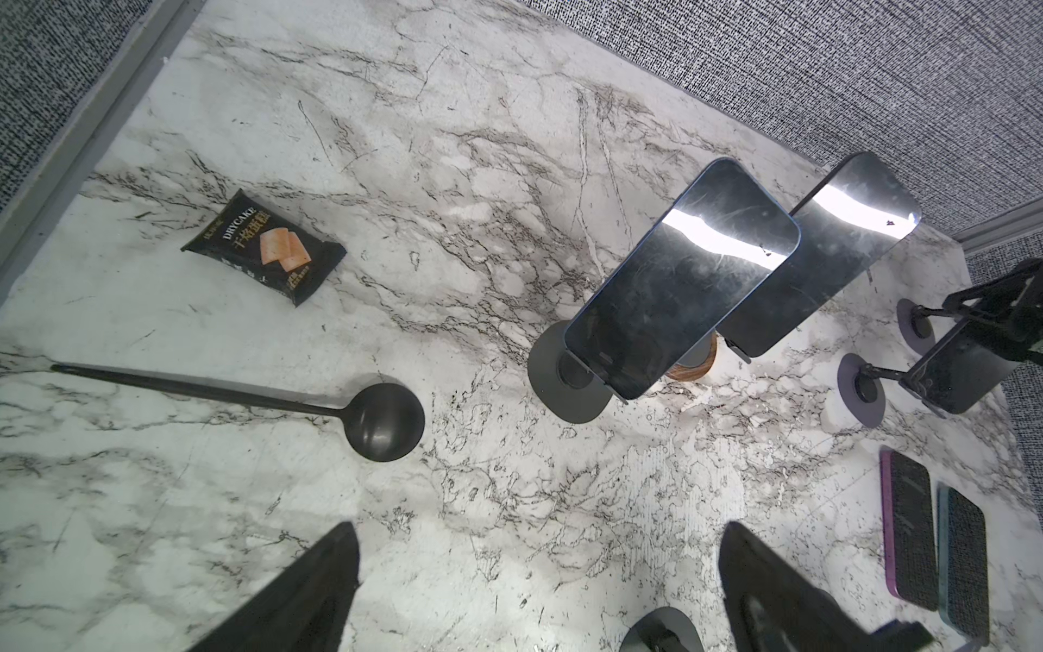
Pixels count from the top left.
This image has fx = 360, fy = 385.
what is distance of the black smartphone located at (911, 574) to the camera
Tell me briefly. 15.2 in from the camera.
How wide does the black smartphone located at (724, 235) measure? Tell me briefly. 2.7 in or so.
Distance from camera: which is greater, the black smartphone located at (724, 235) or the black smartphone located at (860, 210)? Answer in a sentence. I'd go with the black smartphone located at (860, 210).
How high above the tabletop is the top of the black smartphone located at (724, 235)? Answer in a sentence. Its top is 6.2 in up.
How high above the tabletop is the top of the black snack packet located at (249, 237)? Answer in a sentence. It reaches 0.8 in.
